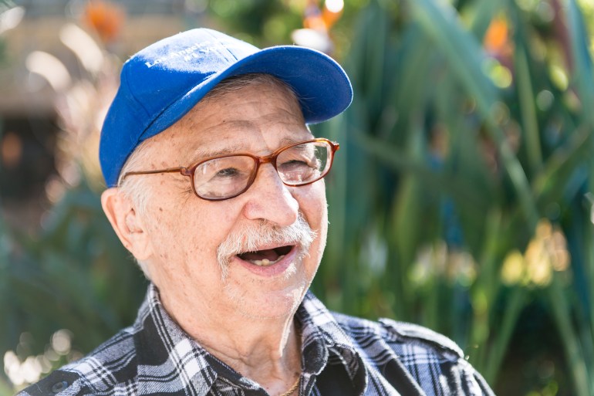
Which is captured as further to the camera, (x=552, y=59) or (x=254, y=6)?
(x=254, y=6)

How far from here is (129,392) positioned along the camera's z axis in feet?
3.84

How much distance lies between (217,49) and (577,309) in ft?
5.13

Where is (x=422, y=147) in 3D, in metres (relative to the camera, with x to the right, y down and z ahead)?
(0.41, -0.17, 2.46)

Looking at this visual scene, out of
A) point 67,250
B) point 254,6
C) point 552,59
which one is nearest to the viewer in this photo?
point 67,250

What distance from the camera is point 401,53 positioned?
283cm

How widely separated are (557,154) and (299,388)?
1.49 meters

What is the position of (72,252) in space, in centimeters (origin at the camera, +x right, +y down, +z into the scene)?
(-91, 22, 304)

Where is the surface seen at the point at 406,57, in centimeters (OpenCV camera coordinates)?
(41, -52, 276)

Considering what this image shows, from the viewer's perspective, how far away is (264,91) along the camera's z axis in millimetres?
1308

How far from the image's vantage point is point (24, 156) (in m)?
7.21

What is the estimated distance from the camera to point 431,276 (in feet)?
8.36

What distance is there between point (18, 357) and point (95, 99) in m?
1.48

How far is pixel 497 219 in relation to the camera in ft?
7.84

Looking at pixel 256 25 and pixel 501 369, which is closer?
pixel 501 369

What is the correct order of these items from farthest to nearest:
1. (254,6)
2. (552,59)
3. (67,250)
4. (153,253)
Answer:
1. (254,6)
2. (552,59)
3. (67,250)
4. (153,253)

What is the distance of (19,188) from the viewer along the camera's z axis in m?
7.05

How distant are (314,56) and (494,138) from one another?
118 cm

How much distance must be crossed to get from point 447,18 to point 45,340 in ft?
5.81

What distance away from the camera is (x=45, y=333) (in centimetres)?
268

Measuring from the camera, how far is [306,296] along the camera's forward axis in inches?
56.5

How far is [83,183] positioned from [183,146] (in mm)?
1970
